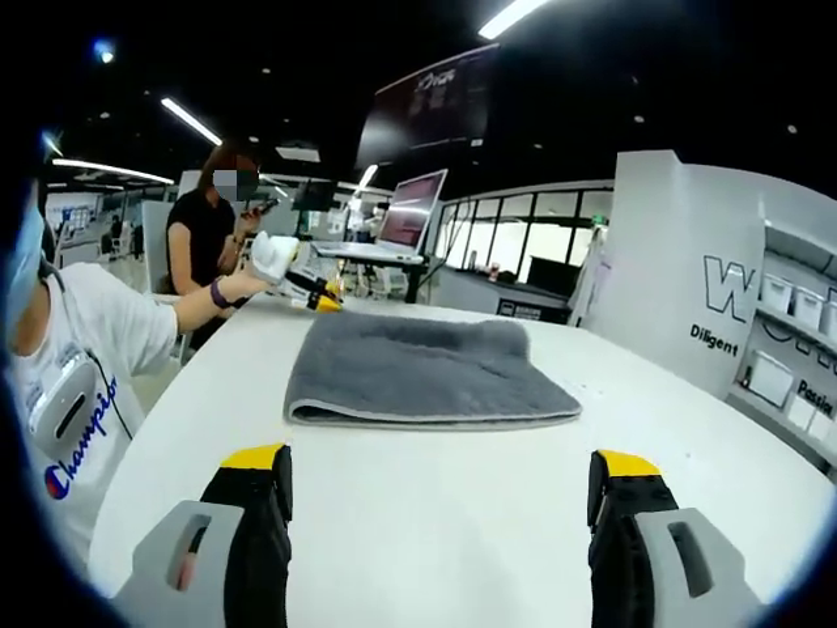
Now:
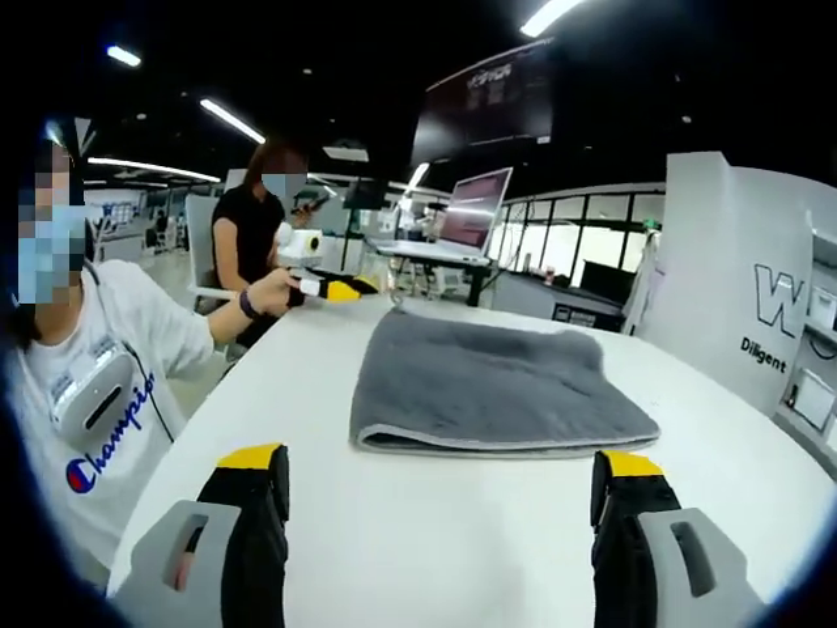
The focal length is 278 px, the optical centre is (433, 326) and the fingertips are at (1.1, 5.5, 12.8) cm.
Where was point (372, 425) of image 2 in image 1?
[299, 400]
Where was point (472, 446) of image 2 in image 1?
[388, 418]
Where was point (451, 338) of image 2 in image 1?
[382, 330]
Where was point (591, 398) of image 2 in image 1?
[510, 380]
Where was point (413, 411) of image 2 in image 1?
[337, 389]
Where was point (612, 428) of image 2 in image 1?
[528, 405]
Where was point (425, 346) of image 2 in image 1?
[357, 338]
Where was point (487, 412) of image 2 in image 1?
[405, 392]
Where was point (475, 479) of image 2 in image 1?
[390, 446]
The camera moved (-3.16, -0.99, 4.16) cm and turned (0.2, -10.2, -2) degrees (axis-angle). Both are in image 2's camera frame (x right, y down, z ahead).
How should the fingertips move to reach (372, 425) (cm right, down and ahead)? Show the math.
Same point in image 1: (299, 400)
Lens distortion: too large to triangulate
Depth by eye ≈ 18.8 cm
Right of the camera ≈ -4.4 cm
Down from the camera ≈ 7.2 cm
From the fingertips = (right, down, depth) − fingertips = (-4.4, 7.2, 18.8) − (1.1, 5.5, 12.8) = (-5.5, 1.7, 6.0) cm
Between the fingers? no
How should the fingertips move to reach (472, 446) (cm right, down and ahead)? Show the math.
Same point in image 1: (388, 418)
Lens distortion: too large to triangulate
Depth by eye ≈ 20.0 cm
Right of the camera ≈ 3.0 cm
Down from the camera ≈ 9.4 cm
From the fingertips = (right, down, depth) − fingertips = (3.0, 9.4, 20.0) − (1.1, 5.5, 12.8) = (1.9, 3.9, 7.2) cm
Between the fingers? no
